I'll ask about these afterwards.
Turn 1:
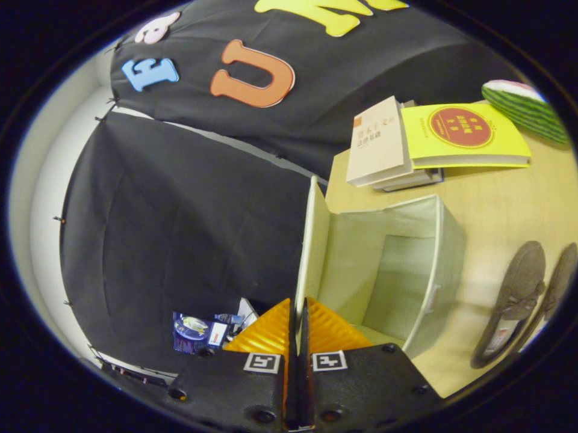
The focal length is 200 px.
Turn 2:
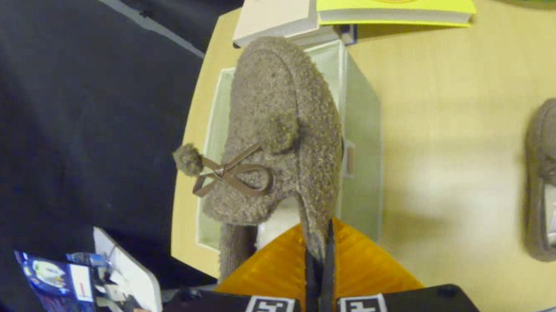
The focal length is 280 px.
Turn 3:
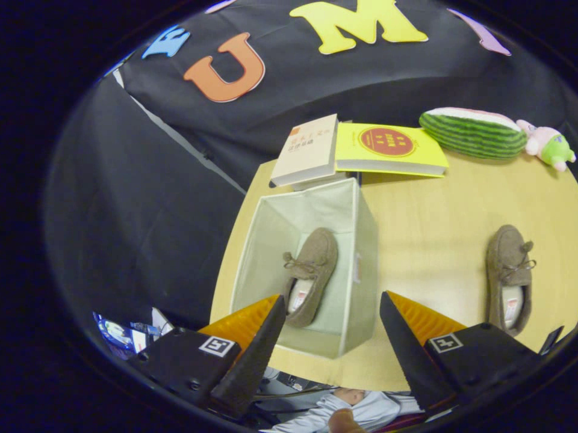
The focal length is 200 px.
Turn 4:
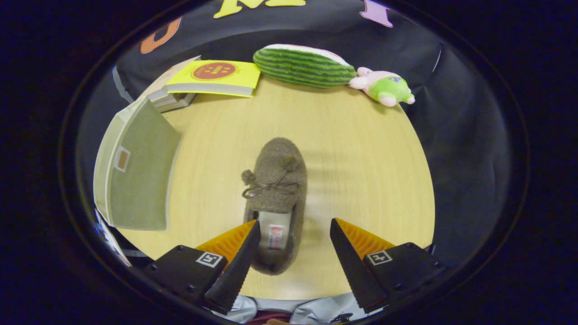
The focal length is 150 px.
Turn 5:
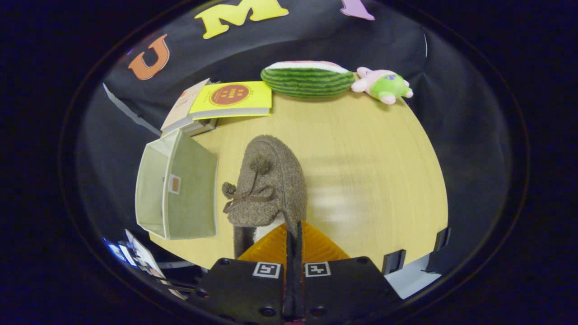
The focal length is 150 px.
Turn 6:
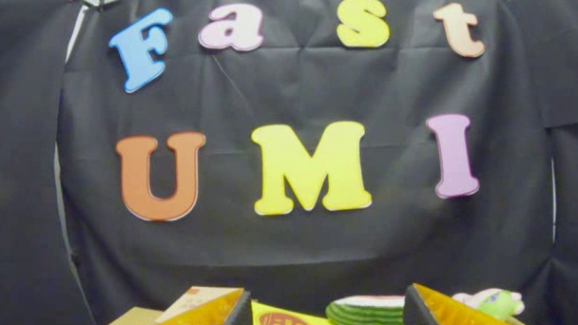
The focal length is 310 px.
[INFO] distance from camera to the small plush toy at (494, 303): 55 cm
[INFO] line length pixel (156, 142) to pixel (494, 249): 126 cm
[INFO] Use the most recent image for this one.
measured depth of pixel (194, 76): 106 cm
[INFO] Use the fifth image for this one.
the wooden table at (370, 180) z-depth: 32 cm
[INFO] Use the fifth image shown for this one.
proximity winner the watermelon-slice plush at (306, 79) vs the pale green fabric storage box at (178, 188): The pale green fabric storage box
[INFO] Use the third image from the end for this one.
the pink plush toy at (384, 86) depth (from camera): 29 cm
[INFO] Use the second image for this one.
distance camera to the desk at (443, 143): 35 cm
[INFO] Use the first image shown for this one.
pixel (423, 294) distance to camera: 28 cm
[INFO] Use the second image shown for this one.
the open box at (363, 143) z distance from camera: 31 cm
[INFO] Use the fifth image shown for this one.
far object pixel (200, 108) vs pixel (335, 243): Pixel (200, 108)
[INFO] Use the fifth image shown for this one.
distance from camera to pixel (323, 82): 34 cm
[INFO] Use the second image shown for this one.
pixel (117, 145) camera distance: 90 cm
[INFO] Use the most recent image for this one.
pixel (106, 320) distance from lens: 89 cm
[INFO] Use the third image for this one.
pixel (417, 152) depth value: 36 cm
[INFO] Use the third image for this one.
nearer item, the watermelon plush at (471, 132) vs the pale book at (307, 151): The watermelon plush
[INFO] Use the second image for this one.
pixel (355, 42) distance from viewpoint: 46 cm
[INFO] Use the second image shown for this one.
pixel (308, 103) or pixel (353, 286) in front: Pixel (353, 286)
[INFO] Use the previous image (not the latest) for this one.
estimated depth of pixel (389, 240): 26 cm
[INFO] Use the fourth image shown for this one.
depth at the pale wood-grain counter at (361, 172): 28 cm
